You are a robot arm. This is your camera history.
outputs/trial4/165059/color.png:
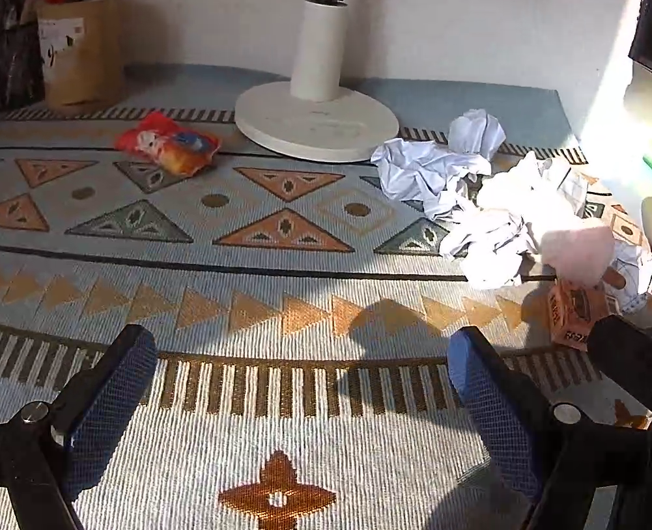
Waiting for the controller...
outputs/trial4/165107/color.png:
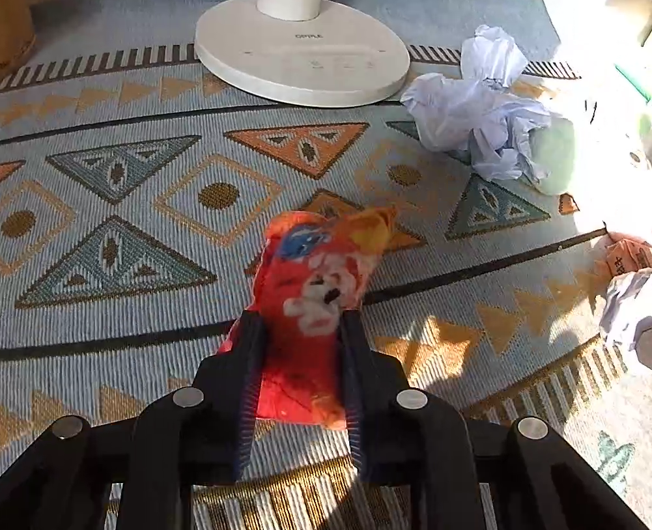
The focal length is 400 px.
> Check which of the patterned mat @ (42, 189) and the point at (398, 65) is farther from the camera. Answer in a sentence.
That would be the point at (398, 65).
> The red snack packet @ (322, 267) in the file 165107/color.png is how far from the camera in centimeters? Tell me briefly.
About 12.7 cm.
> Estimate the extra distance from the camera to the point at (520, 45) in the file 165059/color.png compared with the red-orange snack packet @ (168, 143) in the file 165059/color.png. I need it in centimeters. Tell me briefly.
Around 14.0 cm, I think.
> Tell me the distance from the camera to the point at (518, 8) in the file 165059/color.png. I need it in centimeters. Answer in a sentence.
That's 37.0 cm.
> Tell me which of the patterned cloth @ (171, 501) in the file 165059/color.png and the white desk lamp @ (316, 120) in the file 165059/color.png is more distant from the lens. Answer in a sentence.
My answer is the white desk lamp.
